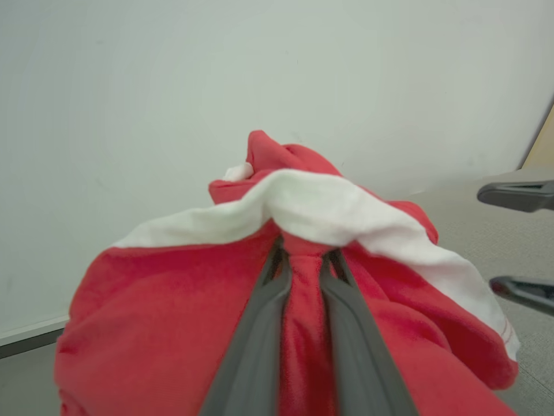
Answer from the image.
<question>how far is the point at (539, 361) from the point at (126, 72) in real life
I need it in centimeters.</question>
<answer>Around 76.1cm.</answer>
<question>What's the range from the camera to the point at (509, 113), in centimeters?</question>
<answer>Around 113.1cm.</answer>
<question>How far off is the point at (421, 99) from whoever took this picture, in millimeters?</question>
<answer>Around 852mm.</answer>
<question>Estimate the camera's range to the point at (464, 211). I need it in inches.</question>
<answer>Around 24.0in.</answer>
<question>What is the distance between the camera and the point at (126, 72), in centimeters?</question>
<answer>Around 50.2cm.</answer>
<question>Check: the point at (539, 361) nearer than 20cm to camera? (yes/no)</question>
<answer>No.</answer>
